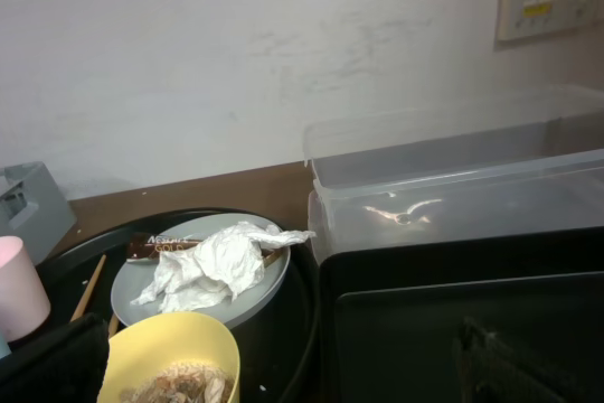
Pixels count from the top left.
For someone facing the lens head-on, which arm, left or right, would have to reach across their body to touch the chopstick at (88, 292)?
left
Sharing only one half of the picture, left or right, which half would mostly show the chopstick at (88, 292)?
left
